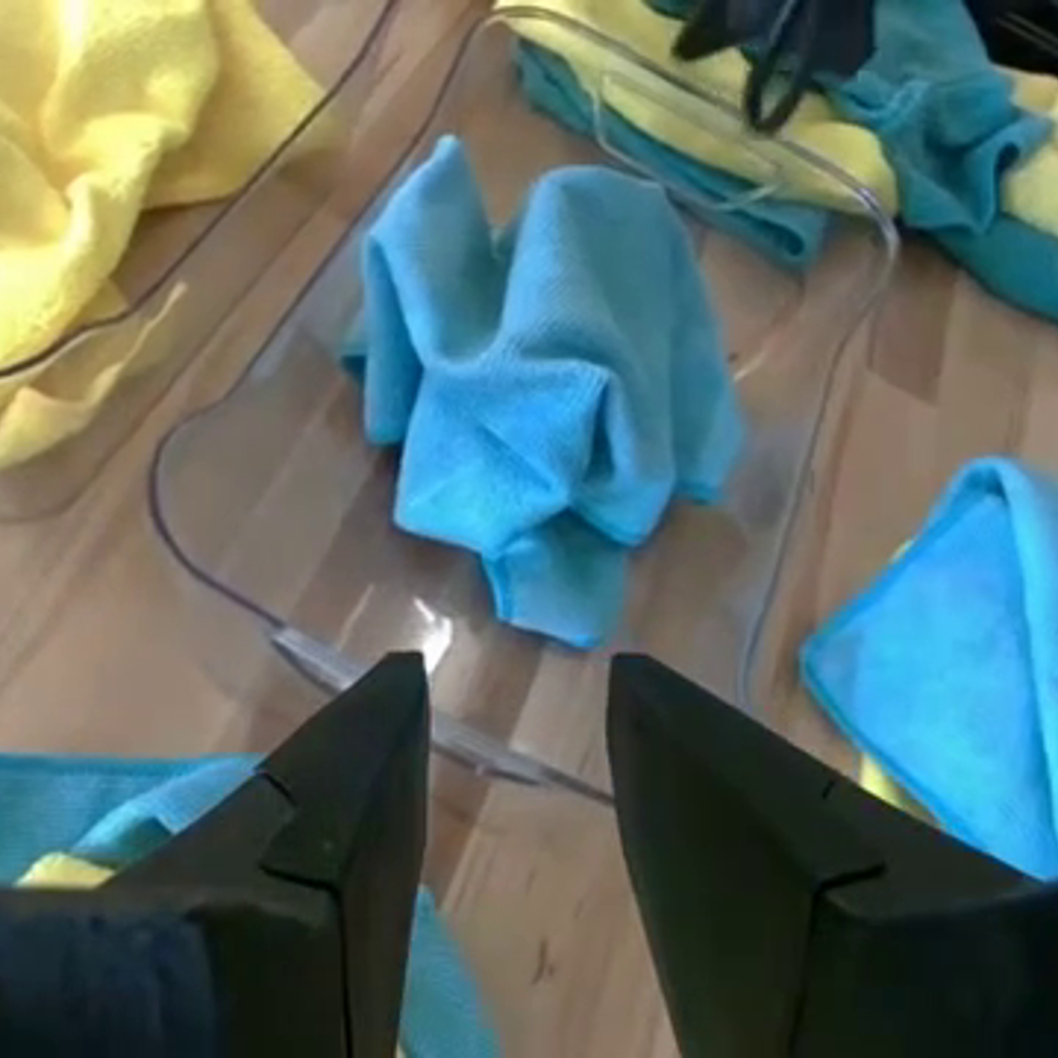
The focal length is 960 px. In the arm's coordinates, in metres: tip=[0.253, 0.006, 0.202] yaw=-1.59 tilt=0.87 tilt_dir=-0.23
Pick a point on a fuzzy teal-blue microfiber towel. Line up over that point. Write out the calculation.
Fuzzy teal-blue microfiber towel: at (1038, 677)
Going straight down, the gripper lands at: (310, 920)
Gap right in the picture ≈ 0.243 m
Gap up in the picture ≈ 0.079 m
Picture right, in the arm's axes = (cos(yaw), sin(yaw)) = (cos(-1.59), sin(-1.59)) = (-0.019, -1.000)
Picture up, in the arm's axes = (-sin(yaw), cos(yaw)) = (1.000, -0.019)
Move = gap right * picture right + gap up * picture up = 0.243 * (-0.019, -1.000) + 0.079 * (1.000, -0.019) = (0.074, -0.245) m
Target = tip + move = (0.253, 0.006) + (0.074, -0.245) = (0.327, -0.239) m
Length of the move = sqrt(0.074^2 + (-0.245)^2) = 0.256 m
Lined up before moving (within 0.02 m)? 0.256 >= 0.02, so no
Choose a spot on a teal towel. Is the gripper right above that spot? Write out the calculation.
Teal towel: at (777, 224)
Going straight down, the gripper lands at: (310, 920)
Gap right in the picture ≈ 0.199 m
Gap up in the picture ≈ 0.314 m
Picture right, in the arm's axes = (cos(yaw), sin(yaw)) = (cos(-1.59), sin(-1.59)) = (-0.019, -1.000)
Picture up, in the arm's axes = (-sin(yaw), cos(yaw)) = (1.000, -0.019)
Move = gap right * picture right + gap up * picture up = 0.199 * (-0.019, -1.000) + 0.314 * (1.000, -0.019) = (0.310, -0.205) m
Target = tip + move = (0.253, 0.006) + (0.310, -0.205) = (0.563, -0.199) m
Length of the move = sqrt(0.310^2 + (-0.205)^2) = 0.372 m
Lined up (within 0.02 m)? 0.372 >= 0.02, so no
